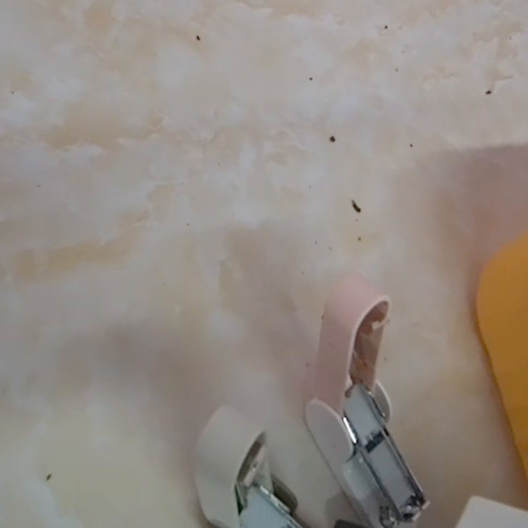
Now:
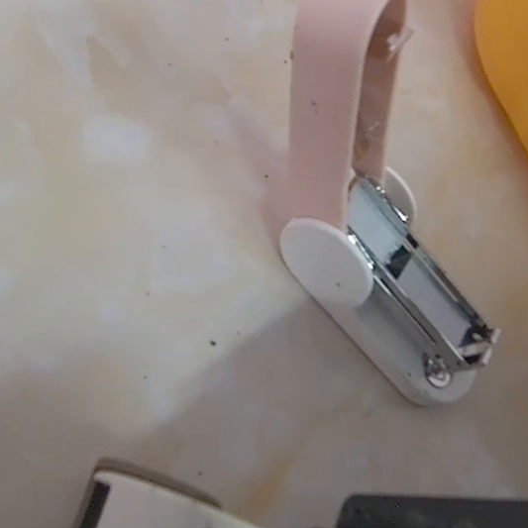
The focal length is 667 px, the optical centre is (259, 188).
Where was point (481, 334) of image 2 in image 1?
[419, 501]
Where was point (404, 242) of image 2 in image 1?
[381, 430]
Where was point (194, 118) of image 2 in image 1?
[271, 320]
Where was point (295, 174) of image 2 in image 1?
[318, 375]
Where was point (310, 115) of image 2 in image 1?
[328, 349]
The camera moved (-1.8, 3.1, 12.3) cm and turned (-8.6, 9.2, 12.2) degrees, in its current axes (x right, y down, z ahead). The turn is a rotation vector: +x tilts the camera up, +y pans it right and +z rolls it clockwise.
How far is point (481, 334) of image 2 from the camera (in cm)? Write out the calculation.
Match in image 1: (419, 501)
Lens distortion: small, but non-square pixels can throw off triangulation
Depth ≈ 17.1 cm
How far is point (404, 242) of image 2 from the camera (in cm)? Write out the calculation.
Match in image 1: (381, 430)
Lens distortion: small, but non-square pixels can throw off triangulation
Depth ≈ 16.9 cm
